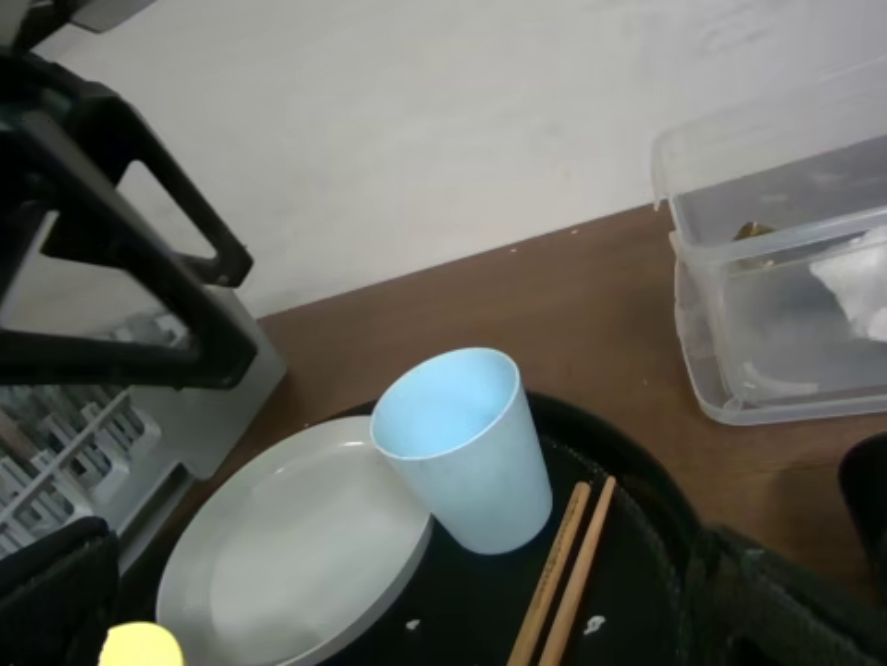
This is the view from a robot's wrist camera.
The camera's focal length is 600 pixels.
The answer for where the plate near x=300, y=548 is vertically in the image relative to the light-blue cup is down.
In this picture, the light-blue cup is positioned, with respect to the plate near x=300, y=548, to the right.
